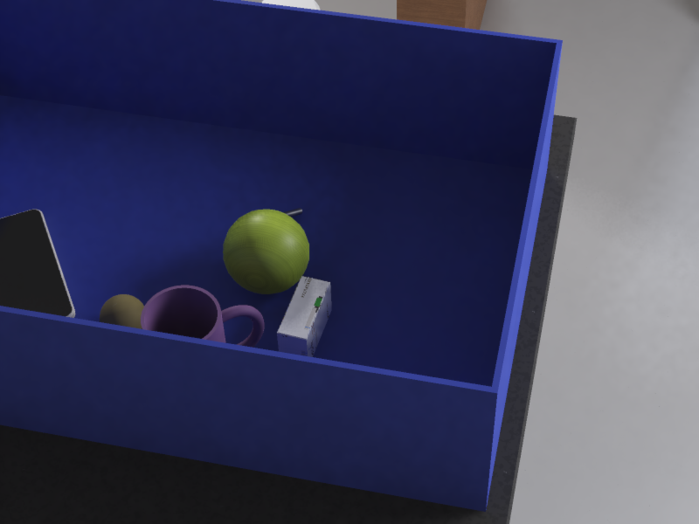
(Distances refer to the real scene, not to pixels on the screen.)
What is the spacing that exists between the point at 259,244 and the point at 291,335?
8.9 cm

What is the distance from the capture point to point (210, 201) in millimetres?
1379

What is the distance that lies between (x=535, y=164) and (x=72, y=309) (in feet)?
1.462

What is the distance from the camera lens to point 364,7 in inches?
111.60

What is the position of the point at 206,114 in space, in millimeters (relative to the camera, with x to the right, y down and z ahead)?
(-148, -152, 1440)

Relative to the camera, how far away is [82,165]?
4.646 feet

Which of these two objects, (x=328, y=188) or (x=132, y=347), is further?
(x=328, y=188)

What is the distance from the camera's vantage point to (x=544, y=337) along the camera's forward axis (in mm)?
2279

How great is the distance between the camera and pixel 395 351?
4.115 ft

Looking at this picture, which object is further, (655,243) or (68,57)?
(655,243)

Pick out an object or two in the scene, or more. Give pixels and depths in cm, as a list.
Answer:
- box (305,317): 122.9 cm

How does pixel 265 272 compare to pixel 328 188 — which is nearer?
pixel 265 272

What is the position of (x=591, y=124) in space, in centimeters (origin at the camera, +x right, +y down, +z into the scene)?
(45.1, -25.7, 259.9)

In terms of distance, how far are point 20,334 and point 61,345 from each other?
3.4cm

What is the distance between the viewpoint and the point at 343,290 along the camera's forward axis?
130.2cm

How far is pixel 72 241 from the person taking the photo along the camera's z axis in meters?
1.349

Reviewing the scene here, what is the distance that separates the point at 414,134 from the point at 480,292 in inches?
7.62

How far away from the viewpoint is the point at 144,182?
55.07 inches
